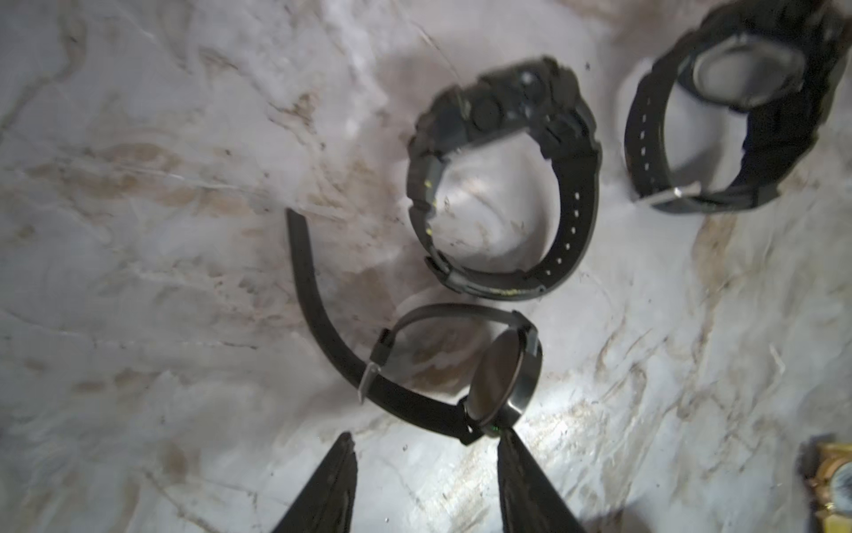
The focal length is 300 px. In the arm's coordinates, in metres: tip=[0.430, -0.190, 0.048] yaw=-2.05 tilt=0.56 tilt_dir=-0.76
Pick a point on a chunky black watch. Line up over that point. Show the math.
Chunky black watch: pixel (522, 97)
Spot straight below the gripper: (411, 418)
Error right in the image: about 0.026 m
Error up in the image: about 0.099 m
Image right, in the arm's axes = (cos(yaw), sin(yaw)) = (cos(-2.05), sin(-2.05)) = (-0.461, -0.887)
Image up, in the arm's axes = (-sin(yaw), cos(yaw)) = (0.887, -0.461)
Move = error right * image right + error up * image up = 0.026 * (-0.461, -0.887) + 0.099 * (0.887, -0.461) = (0.076, -0.069) m
Goal = tip + move = (0.430, -0.190) + (0.076, -0.069) = (0.506, -0.259) m
Distance to move = sqrt(0.076^2 + (-0.069)^2) = 0.103 m
Already lined up (within 0.02 m)? 0.103 >= 0.02, so no
